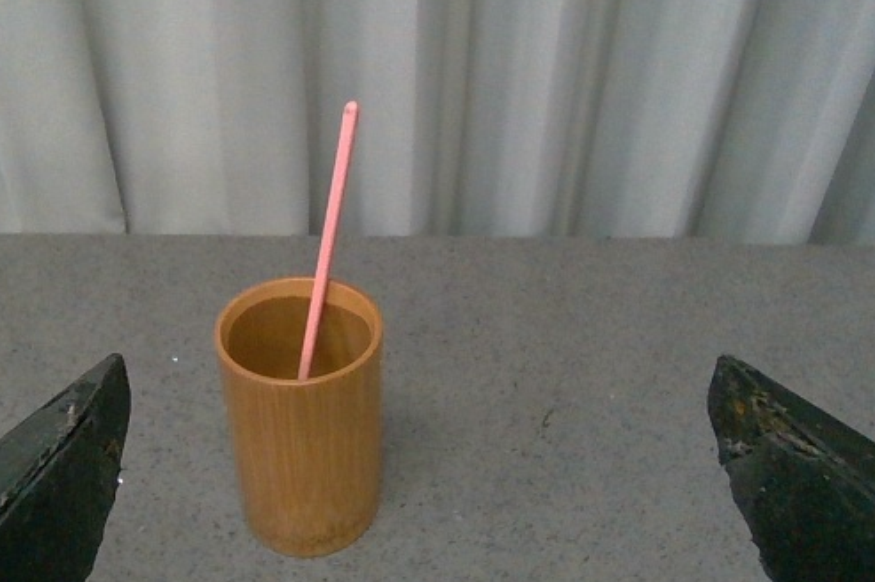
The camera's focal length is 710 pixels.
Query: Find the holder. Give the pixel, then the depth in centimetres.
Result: column 299, row 414, 32.2 cm
